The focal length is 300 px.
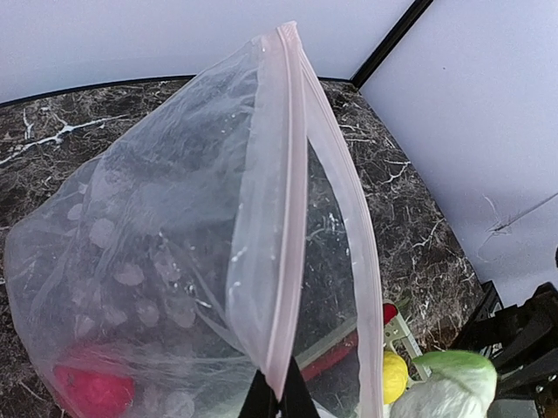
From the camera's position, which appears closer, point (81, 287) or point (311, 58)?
point (81, 287)

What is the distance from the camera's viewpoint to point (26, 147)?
1.090ft

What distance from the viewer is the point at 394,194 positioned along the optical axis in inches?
24.79

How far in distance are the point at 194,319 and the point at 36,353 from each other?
20.7 centimetres

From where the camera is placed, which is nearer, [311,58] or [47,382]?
[47,382]

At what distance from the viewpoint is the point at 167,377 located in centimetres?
28.6

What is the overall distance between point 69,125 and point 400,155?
0.740 metres

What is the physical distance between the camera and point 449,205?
738 millimetres

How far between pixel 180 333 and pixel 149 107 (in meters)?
0.365

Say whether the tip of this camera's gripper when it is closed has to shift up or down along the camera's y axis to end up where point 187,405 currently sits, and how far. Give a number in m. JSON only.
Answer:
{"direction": "down", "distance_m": 0.162}

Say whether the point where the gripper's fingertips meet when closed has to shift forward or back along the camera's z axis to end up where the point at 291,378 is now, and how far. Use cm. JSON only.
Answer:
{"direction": "back", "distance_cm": 1.7}

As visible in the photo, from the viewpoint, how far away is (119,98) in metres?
0.444

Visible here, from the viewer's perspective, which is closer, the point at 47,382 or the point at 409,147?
the point at 47,382

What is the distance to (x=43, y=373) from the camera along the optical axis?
23.8cm

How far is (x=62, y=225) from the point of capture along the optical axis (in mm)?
318

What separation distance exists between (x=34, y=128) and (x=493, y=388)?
1.982 feet

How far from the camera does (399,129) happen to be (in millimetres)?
810

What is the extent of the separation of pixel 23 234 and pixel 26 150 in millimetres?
131

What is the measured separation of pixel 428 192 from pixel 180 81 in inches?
25.36

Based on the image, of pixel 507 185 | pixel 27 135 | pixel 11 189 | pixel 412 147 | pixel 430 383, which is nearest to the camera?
pixel 430 383

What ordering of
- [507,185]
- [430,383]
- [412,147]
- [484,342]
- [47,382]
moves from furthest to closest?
1. [412,147]
2. [507,185]
3. [484,342]
4. [47,382]
5. [430,383]

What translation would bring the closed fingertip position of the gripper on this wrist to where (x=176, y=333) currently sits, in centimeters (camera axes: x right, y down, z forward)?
(-11.3, 8.9, 22.6)

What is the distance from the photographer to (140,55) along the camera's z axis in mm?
458

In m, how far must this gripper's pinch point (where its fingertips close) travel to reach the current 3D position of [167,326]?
0.269

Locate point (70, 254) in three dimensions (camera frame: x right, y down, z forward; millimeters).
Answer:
(-246, 54, 307)

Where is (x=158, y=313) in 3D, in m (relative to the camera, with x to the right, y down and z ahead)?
(-0.133, 0.121, 0.319)

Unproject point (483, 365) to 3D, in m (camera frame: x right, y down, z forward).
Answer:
(0.136, 0.099, 0.140)
